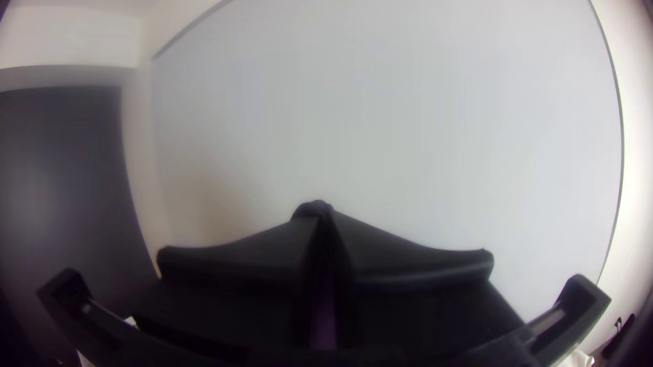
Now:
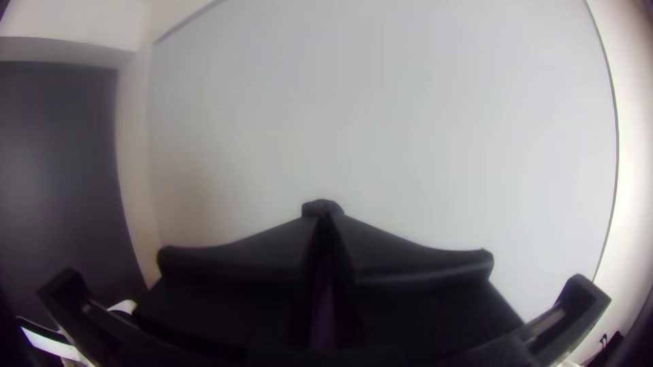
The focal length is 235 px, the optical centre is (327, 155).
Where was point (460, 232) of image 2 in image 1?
[463, 224]
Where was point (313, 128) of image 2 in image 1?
[312, 130]
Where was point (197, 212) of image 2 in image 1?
[208, 218]
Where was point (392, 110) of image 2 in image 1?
[386, 107]
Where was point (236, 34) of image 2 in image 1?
[231, 43]
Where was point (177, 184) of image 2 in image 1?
[188, 192]
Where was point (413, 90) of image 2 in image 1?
[407, 84]
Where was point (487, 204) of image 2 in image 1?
[489, 195]
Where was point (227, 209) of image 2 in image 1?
[236, 213]
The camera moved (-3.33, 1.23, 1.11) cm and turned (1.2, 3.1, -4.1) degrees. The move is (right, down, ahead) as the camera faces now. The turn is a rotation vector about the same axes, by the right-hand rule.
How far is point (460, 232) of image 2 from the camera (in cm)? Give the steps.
In image 1: (463, 224)
Lens distortion: too large to triangulate
Estimated depth ≈ 48.5 cm
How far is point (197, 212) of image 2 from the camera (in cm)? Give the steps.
In image 1: (208, 218)
Lens distortion: too large to triangulate
Estimated depth ≈ 77.1 cm
